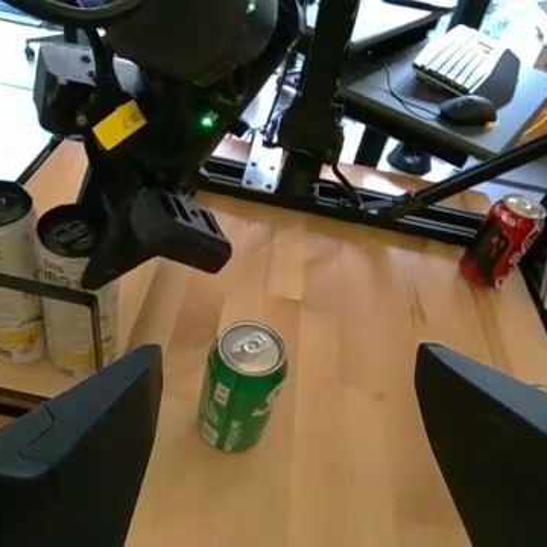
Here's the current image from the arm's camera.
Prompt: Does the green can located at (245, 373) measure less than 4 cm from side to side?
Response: No

